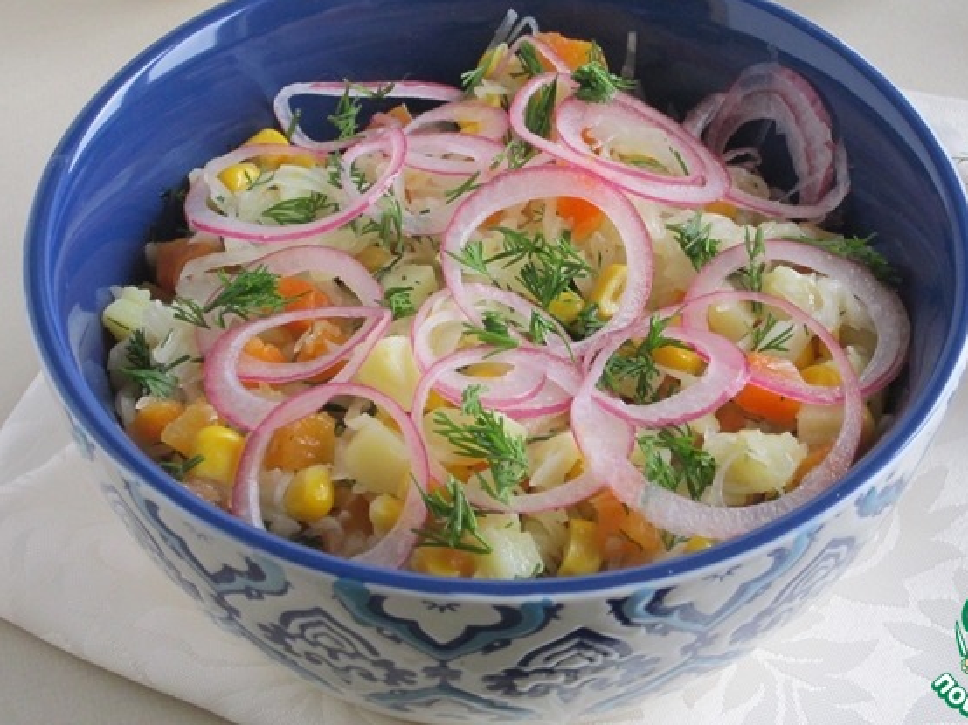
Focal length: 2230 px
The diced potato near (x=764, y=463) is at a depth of 0.425 m.
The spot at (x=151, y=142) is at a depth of 0.478 m.
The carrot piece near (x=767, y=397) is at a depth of 0.439 m.
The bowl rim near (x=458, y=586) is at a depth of 0.371 m.
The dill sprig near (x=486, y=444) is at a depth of 0.418 m.
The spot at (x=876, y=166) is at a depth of 0.476 m.
